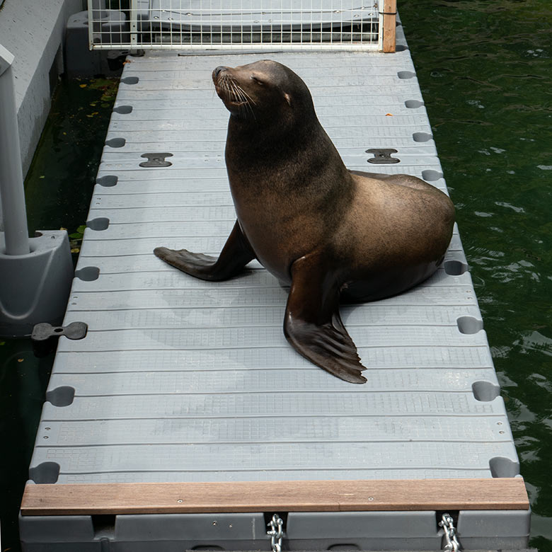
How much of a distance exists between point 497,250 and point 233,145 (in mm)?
2575

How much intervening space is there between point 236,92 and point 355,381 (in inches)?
49.4

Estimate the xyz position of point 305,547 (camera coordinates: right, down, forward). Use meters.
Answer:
(0.10, 0.96, 3.32)

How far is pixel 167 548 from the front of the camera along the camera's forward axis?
331cm

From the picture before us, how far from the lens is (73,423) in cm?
362

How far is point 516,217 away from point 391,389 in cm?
285

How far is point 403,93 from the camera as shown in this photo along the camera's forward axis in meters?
6.68

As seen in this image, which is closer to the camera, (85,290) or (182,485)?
(182,485)

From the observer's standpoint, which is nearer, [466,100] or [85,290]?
[85,290]

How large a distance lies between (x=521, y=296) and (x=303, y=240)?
2.02 meters

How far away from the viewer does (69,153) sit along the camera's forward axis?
284 inches

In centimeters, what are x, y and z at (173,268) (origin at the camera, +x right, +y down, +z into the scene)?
(-51, -4, 463)

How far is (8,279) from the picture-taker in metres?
4.79

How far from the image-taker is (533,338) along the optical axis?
509cm

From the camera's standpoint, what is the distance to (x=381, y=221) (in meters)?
4.14

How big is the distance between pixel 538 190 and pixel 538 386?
2.22m

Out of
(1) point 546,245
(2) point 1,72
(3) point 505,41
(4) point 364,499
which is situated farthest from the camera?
(3) point 505,41

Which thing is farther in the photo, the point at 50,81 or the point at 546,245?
the point at 50,81

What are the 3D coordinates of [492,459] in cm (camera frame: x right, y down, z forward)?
(80, 67, 343)

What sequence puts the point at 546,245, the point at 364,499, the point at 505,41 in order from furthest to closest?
1. the point at 505,41
2. the point at 546,245
3. the point at 364,499

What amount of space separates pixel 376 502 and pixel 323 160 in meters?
1.46

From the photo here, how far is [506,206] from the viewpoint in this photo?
6.39 metres

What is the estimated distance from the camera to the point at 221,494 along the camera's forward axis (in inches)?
129
